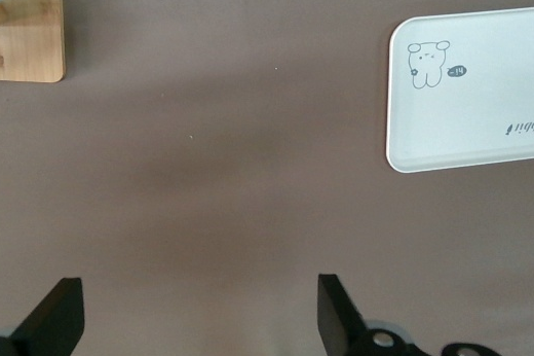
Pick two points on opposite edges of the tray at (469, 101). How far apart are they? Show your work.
Physical size ≈ 22.4 cm
Edges: (463, 13), (477, 164)
Size in pixels = √((477 − 463)² + (164 − 13)²) = 152 px
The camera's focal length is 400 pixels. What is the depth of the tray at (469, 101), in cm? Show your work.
Depth = focal length × physical size / size in pixels = 400 × 22.4 / 152 = 58.9 cm
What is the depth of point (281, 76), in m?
0.530
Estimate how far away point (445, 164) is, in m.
0.590
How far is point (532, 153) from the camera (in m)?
0.600
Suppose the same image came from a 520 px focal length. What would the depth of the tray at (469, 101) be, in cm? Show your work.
Depth = focal length × physical size / size in pixels = 520 × 22.4 / 152 = 76.6 cm
